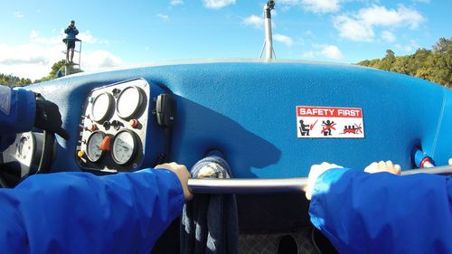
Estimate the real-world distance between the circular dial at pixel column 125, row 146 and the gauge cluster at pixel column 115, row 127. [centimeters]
7.8 cm

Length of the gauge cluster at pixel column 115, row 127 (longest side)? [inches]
10.8 in

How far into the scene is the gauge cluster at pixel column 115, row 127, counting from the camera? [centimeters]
111.9 cm

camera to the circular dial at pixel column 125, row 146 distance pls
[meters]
1.081 m

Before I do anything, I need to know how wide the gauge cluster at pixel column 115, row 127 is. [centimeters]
19.0 cm

